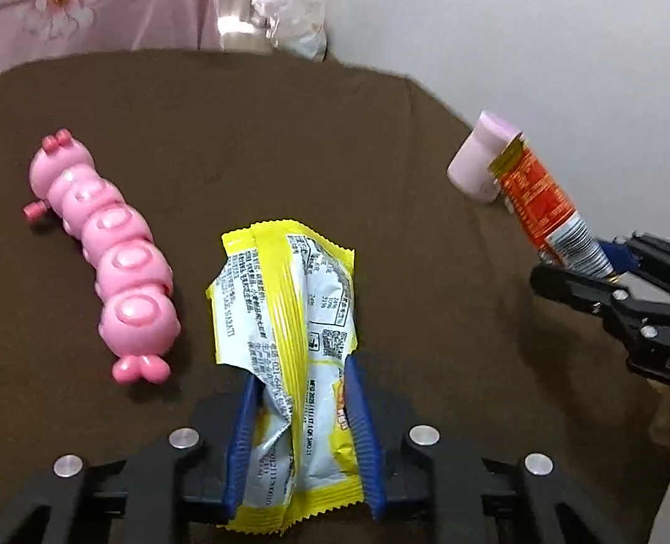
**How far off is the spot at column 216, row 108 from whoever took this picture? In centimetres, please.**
28.7cm

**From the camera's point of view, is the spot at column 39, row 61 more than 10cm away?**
yes

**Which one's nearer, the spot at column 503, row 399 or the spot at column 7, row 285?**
the spot at column 7, row 285

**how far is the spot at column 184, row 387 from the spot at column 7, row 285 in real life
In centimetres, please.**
10.4cm

